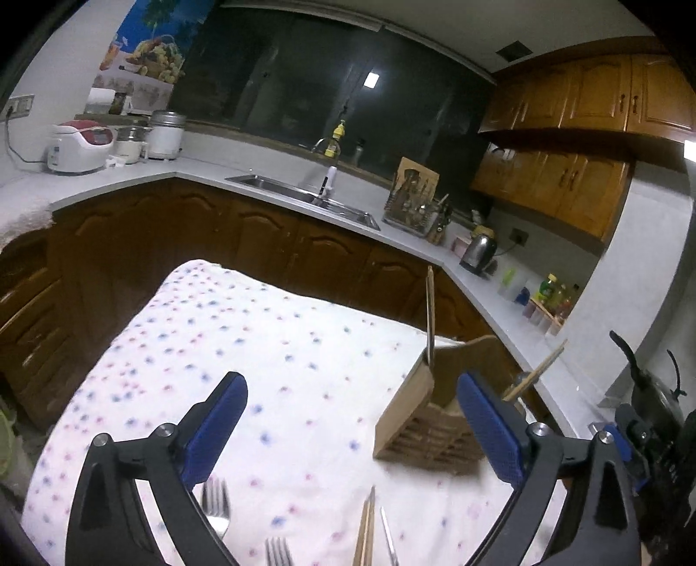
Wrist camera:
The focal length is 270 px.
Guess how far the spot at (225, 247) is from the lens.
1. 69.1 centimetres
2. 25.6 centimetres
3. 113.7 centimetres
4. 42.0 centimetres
3
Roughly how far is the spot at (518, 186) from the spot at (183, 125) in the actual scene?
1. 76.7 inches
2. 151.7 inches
1
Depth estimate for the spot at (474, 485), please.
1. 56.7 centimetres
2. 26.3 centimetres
2
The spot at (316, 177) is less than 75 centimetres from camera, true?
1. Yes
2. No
2
